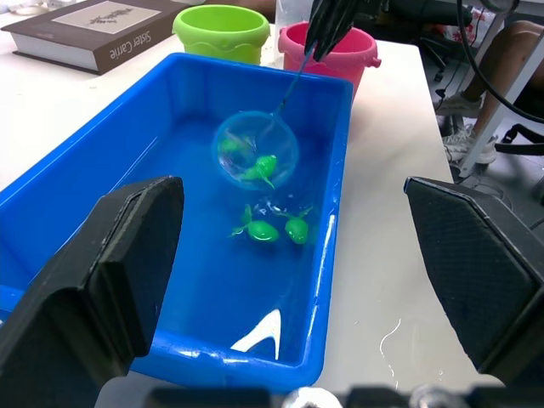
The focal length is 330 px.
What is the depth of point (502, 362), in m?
0.063
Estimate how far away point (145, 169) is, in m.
0.301
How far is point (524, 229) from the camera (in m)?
0.063
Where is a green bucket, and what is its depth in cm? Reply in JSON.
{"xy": [233, 33], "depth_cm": 35.4}
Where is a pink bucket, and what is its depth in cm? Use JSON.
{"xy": [354, 54], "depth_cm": 33.6}
